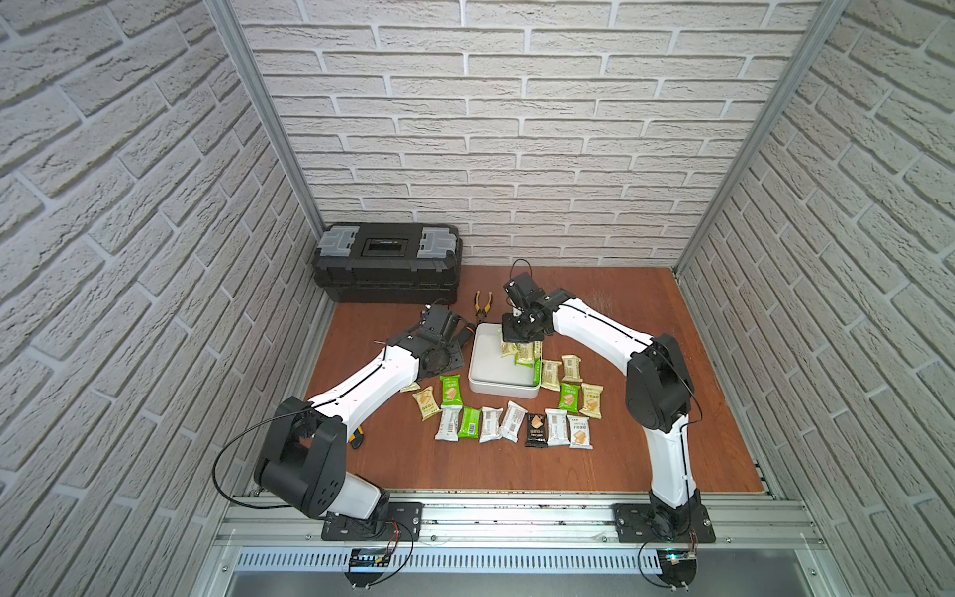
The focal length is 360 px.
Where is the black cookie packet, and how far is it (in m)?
(536, 425), 0.874 m
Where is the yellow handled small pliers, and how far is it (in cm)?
(480, 317), 109.2 cm
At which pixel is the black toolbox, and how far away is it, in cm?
(404, 263), 100.7 cm
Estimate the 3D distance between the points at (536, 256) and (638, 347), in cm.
71.5
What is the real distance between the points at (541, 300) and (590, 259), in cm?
61.7
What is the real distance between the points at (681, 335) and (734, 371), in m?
0.160
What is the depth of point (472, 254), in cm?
123.5
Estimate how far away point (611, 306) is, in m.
1.130
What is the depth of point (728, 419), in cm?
90.9
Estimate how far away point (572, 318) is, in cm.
64.1
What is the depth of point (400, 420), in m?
0.898
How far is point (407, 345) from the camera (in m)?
0.624
